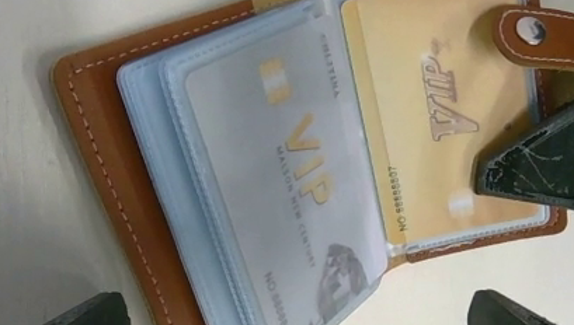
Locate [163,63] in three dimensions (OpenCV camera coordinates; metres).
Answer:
(-0.028, -0.022, 0.142)

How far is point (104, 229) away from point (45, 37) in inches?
1.80

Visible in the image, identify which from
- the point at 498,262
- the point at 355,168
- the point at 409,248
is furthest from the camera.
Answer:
the point at 498,262

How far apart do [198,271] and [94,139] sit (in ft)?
0.138

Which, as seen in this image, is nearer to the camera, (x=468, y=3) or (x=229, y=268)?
(x=229, y=268)

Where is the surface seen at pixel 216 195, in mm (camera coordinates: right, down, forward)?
(-18, 9, 156)

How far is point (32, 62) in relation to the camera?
135mm

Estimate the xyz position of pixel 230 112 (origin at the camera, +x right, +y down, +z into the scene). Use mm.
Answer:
(-14, -12, 156)

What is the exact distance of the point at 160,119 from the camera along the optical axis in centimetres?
14.5

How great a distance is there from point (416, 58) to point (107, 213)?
0.347 ft

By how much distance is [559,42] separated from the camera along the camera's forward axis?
19.1cm

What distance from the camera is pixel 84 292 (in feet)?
0.477

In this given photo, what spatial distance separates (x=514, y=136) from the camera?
7.94 inches

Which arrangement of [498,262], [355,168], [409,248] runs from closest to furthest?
1. [355,168]
2. [409,248]
3. [498,262]

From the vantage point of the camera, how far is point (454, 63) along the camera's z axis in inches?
7.67

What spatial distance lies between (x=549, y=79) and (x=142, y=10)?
0.425ft

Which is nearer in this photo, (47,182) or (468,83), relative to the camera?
(47,182)

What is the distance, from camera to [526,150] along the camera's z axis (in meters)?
0.194

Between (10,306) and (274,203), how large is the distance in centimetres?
7.1

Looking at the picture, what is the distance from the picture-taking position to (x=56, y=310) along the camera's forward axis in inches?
5.56

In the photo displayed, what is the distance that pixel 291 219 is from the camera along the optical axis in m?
0.173

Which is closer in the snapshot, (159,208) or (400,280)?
(159,208)
